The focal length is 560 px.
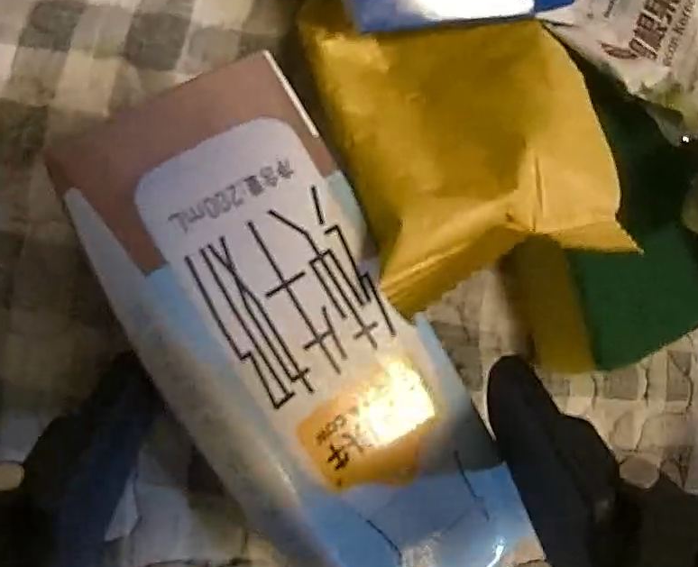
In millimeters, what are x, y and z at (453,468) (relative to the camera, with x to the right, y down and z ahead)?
(20, 36, 102)

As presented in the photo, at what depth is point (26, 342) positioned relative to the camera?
11.3 cm

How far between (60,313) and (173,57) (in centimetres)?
7.2

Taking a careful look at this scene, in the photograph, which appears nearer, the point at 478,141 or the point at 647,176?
the point at 478,141

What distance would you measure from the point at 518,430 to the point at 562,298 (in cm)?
5.2

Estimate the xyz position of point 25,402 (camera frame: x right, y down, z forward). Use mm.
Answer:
(-74, 29, 111)

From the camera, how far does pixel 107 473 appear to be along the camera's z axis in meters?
0.083

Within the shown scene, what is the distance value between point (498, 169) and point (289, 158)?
39mm

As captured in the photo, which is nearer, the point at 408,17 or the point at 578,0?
the point at 408,17

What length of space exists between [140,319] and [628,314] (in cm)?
11.7

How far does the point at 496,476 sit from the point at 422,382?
0.088 feet

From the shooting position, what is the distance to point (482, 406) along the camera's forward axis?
147mm

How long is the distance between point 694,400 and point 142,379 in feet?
0.597

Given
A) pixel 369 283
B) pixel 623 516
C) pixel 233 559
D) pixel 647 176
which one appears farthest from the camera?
pixel 647 176

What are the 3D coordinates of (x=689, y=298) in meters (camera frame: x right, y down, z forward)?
(0.099, 0.007, 0.140)

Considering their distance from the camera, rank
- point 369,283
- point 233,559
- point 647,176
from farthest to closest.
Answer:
point 647,176 > point 233,559 > point 369,283

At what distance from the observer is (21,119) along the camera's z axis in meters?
0.119

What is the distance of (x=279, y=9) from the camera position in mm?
143

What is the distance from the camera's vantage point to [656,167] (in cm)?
14.2

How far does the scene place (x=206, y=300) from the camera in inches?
3.52

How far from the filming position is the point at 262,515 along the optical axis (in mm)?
92

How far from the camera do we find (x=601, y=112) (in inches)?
5.48

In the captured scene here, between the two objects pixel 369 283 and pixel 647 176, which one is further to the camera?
pixel 647 176
